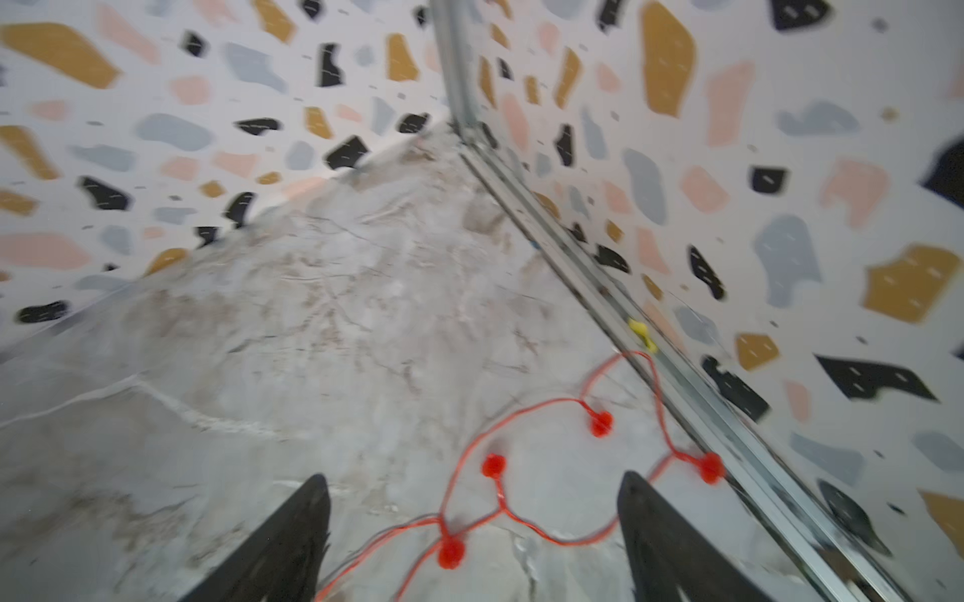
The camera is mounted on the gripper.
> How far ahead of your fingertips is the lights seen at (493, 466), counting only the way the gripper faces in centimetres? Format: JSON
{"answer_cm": 11.3}
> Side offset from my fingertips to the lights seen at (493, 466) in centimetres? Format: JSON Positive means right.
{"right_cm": 1.3}
